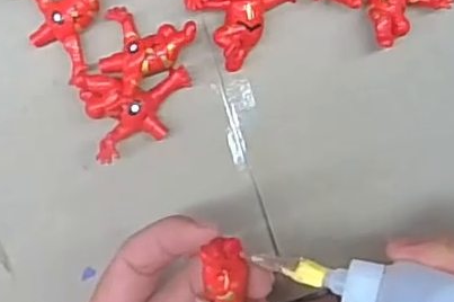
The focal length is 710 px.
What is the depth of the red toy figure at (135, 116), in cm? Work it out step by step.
Opposite edges: (85, 109), (190, 84)
Physical size ≈ 4.6 cm
Size in the image = sqrt((190 - 85)^2 + (109 - 84)^2) = 108 px
Distance from the camera = focal length * physical size / size in the image = 710 * 4.6 / 108 = 30.2 cm
